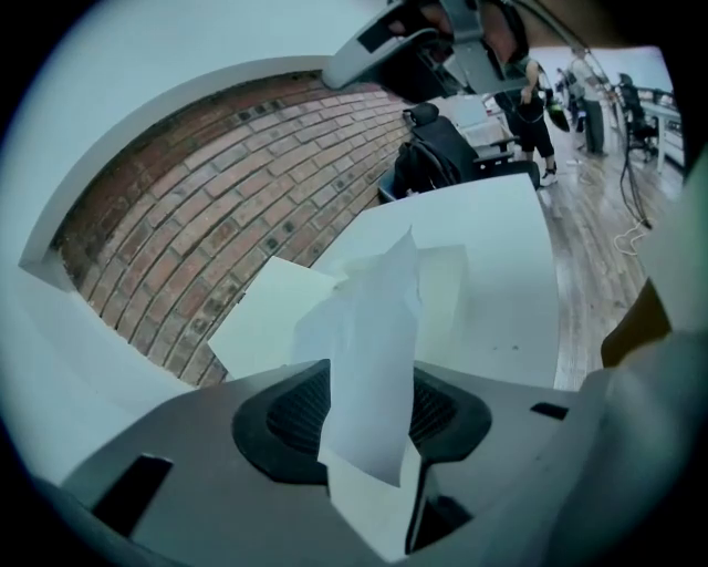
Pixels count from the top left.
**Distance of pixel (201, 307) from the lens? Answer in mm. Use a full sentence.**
Looking through the camera, pixel (201, 307) is about 364 mm away.

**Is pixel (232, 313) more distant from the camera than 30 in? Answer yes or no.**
no

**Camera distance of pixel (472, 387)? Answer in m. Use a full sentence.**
Relative to the camera, pixel (472, 387) sits at a depth of 0.050 m.

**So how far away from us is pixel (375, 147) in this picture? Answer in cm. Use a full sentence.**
Pixel (375, 147) lies at roughly 73.3 cm from the camera.

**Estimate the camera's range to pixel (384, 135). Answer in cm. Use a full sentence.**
Pixel (384, 135) sits 76.8 cm from the camera.

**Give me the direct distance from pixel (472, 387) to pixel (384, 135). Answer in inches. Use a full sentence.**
Taking depth into account, pixel (472, 387) and pixel (384, 135) are 44.9 in apart.

